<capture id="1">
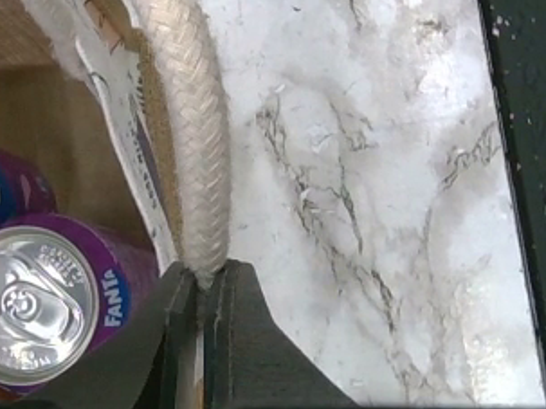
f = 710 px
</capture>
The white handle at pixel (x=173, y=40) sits 114 mm from the camera.
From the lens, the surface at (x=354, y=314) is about 345 mm away.
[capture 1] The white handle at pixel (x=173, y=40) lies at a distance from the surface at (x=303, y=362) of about 56 mm.
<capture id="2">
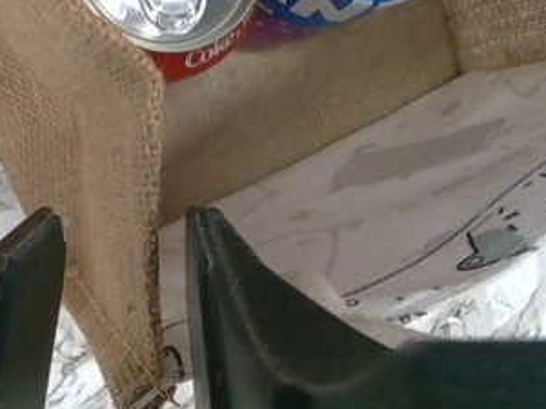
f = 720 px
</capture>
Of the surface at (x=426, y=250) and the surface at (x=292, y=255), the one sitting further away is the surface at (x=292, y=255).
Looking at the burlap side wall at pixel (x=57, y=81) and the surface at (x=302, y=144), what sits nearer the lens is the burlap side wall at pixel (x=57, y=81).
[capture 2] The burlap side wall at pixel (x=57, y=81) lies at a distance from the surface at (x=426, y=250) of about 106 mm.
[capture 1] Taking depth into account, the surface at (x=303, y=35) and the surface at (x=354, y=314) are 142 mm apart.
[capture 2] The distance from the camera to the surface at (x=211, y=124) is 304 mm.
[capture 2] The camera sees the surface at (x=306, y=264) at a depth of 218 mm.
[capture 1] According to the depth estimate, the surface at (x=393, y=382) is 340 mm from the camera.
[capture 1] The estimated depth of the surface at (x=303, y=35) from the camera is 360 mm.
